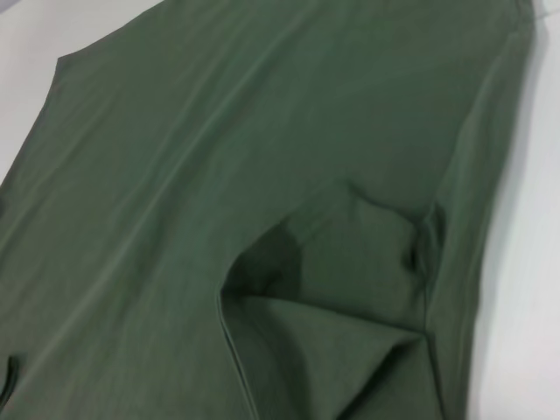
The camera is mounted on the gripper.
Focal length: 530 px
Input: Tell me how far into the scene the surface at 122,148 sits, measured from the camera. Measure in centimetres. Leave out the unit.
Output: 48.0
Input: Along the viewing direction, how far away is the surface at 50,82? Measure in centimetres. Leave out the unit.
Output: 67.3
Input: Tell me if the surface at 411,250 is beyond 37 cm from the camera. Reply YES or NO.
Output: NO
Input: The surface at 250,392 and the surface at 76,312: which one is nearer to the camera?
Output: surface at 250,392
Input: depth from camera for the surface at 416,65
Measure in centimetres. Leave out the unit.
Output: 33.7
Input: How far is the surface at 411,250 located from the surface at 122,148? Measure in centimetres. Leave out the unit.
Output: 31.4
Input: What is the distance between the surface at 290,136 and the surface at 76,312, measured point to point? Measure in centimetres. Leave out the unit.
Output: 19.2
